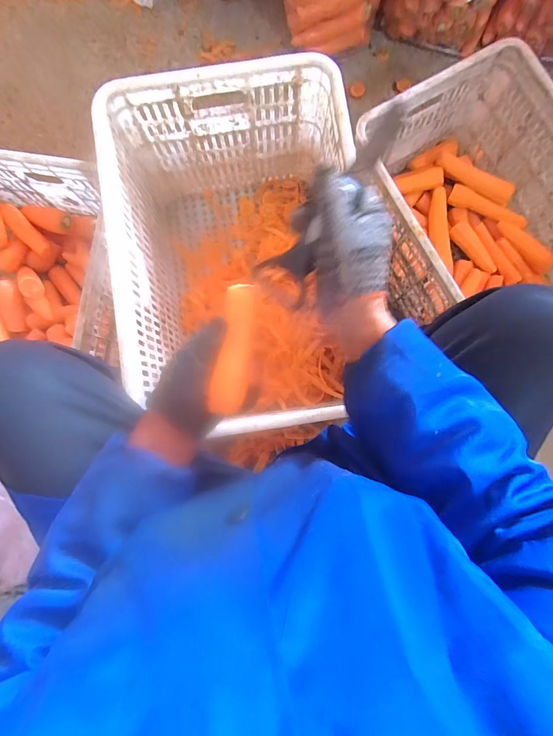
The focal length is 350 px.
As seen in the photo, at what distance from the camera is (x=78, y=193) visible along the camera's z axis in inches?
28.72

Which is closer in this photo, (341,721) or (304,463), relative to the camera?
(341,721)

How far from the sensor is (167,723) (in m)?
0.164

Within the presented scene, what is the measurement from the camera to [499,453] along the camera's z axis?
0.289 meters

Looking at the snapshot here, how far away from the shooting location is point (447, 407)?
30.4 cm

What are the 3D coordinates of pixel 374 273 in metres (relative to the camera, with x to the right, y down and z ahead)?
(0.086, -0.083, 0.310)

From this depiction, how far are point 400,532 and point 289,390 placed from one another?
58.7 centimetres

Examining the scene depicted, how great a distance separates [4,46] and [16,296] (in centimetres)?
73.6

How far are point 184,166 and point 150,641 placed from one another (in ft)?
2.865

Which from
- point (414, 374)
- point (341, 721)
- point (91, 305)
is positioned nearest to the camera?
point (341, 721)

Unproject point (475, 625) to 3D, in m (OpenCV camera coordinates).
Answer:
(0.088, 0.115, 0.156)

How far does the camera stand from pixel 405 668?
0.514ft

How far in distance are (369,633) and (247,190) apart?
3.106 ft

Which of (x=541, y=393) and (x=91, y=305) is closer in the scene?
(x=541, y=393)

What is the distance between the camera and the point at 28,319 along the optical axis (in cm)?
79.4

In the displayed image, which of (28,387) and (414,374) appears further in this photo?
(28,387)

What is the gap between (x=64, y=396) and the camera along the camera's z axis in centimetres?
40.0

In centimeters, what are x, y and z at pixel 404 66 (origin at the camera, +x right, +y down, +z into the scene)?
(34.8, -82.0, 95.5)

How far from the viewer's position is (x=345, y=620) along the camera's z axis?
185 mm

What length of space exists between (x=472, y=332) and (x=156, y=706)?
1.345 feet

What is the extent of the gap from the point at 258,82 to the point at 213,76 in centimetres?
7.9

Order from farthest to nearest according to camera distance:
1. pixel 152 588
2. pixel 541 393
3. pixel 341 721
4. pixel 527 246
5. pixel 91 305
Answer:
pixel 527 246 → pixel 91 305 → pixel 541 393 → pixel 152 588 → pixel 341 721

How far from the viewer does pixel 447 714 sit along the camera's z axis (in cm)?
13.9
